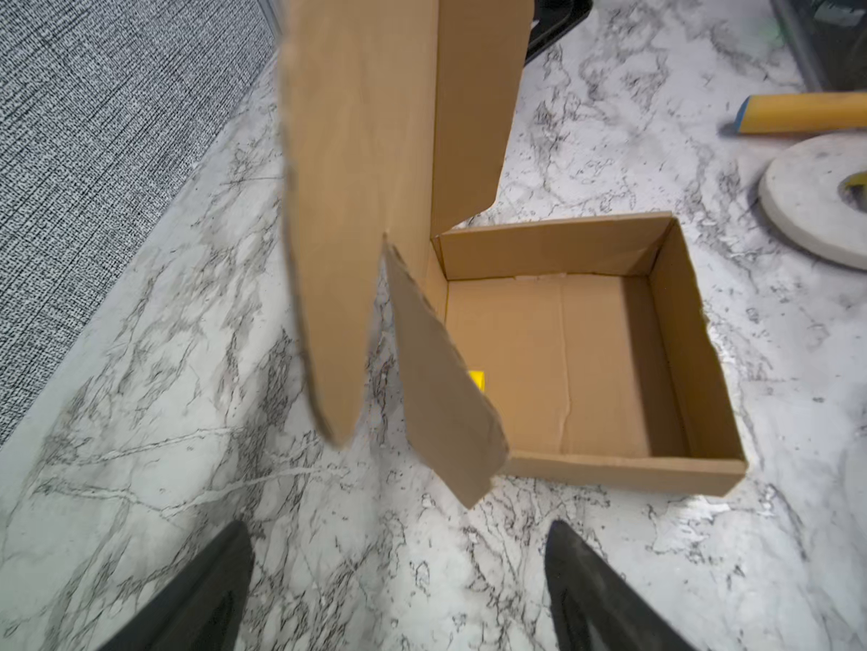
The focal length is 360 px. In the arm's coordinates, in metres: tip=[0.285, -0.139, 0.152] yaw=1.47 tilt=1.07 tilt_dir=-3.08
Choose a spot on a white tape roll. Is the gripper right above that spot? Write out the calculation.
White tape roll: pixel (797, 193)
Going straight down, the gripper lands at: (462, 569)
Offset right in the picture: about 0.262 m
Offset up in the picture: about 0.205 m
Picture right, in the arm's axes = (cos(yaw), sin(yaw)) = (cos(1.47), sin(1.47)) = (0.101, 0.995)
Picture up, in the arm's axes = (-sin(yaw), cos(yaw)) = (-0.995, 0.101)
Move = offset right * picture right + offset up * picture up = 0.262 * (0.101, 0.995) + 0.205 * (-0.995, 0.101) = (-0.178, 0.281) m
Target = tip + move = (0.285, -0.139) + (-0.178, 0.281) = (0.107, 0.142) m
Length of the move = sqrt((-0.178)^2 + 0.281^2) = 0.333 m
Lined up (within 0.02 m)? 0.333 >= 0.02, so no
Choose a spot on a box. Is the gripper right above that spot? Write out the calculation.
Box: pixel (563, 308)
Going straight down, the gripper lands at: (462, 569)
Offset right in the picture: about 0.093 m
Offset up in the picture: about 0.152 m
Picture right, in the arm's axes = (cos(yaw), sin(yaw)) = (cos(1.47), sin(1.47)) = (0.101, 0.995)
Picture up, in the arm's axes = (-sin(yaw), cos(yaw)) = (-0.995, 0.101)
Move = offset right * picture right + offset up * picture up = 0.093 * (0.101, 0.995) + 0.152 * (-0.995, 0.101) = (-0.142, 0.108) m
Target = tip + move = (0.285, -0.139) + (-0.142, 0.108) = (0.143, -0.031) m
Length of the move = sqrt((-0.142)^2 + 0.108^2) = 0.178 m
Lined up (within 0.02 m)? 0.178 >= 0.02, so no
